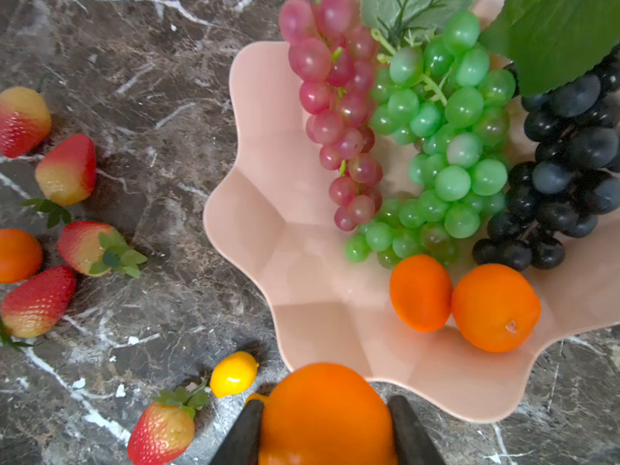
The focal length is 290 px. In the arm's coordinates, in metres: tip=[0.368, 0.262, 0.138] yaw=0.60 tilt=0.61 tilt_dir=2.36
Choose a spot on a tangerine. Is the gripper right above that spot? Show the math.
Tangerine: at (495, 300)
Where the gripper would land: (324, 412)
Offset right in the image ≈ 0.082 m
Offset up in the image ≈ 0.033 m
Image right, in the arm's axes = (cos(yaw), sin(yaw)) = (cos(0.60), sin(0.60)) = (0.825, 0.565)
Image up, in the arm's axes = (-sin(yaw), cos(yaw)) = (-0.565, 0.825)
Move = offset right * image right + offset up * image up = 0.082 * (0.825, 0.565) + 0.033 * (-0.565, 0.825) = (0.049, 0.074) m
Goal = tip + move = (0.368, 0.262) + (0.049, 0.074) = (0.417, 0.336) m
Distance to move = sqrt(0.049^2 + 0.074^2) = 0.089 m
Lined up (within 0.02 m)? 0.089 >= 0.02, so no
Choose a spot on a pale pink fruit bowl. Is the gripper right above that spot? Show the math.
Pale pink fruit bowl: at (270, 228)
Where the gripper would land: (324, 412)
Offset right in the image ≈ -0.048 m
Offset up in the image ≈ 0.077 m
Image right, in the arm's axes = (cos(yaw), sin(yaw)) = (cos(0.60), sin(0.60)) = (0.825, 0.565)
Image up, in the arm's axes = (-sin(yaw), cos(yaw)) = (-0.565, 0.825)
Move = offset right * image right + offset up * image up = -0.048 * (0.825, 0.565) + 0.077 * (-0.565, 0.825) = (-0.083, 0.036) m
Goal = tip + move = (0.368, 0.262) + (-0.083, 0.036) = (0.285, 0.298) m
Distance to move = sqrt((-0.083)^2 + 0.036^2) = 0.090 m
Lined up (within 0.02 m)? 0.090 >= 0.02, so no
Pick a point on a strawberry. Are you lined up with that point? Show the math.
Strawberry: at (22, 118)
Where the gripper would land: (324, 412)
Offset right in the image ≈ -0.271 m
Offset up in the image ≈ 0.174 m
Image right, in the arm's axes = (cos(yaw), sin(yaw)) = (cos(0.60), sin(0.60)) = (0.825, 0.565)
Image up, in the arm's axes = (-sin(yaw), cos(yaw)) = (-0.565, 0.825)
Move = offset right * image right + offset up * image up = -0.271 * (0.825, 0.565) + 0.174 * (-0.565, 0.825) = (-0.322, -0.010) m
Goal = tip + move = (0.368, 0.262) + (-0.322, -0.010) = (0.046, 0.252) m
Distance to move = sqrt((-0.322)^2 + (-0.010)^2) = 0.322 m
Lined up (within 0.02 m)? 0.322 >= 0.02, so no
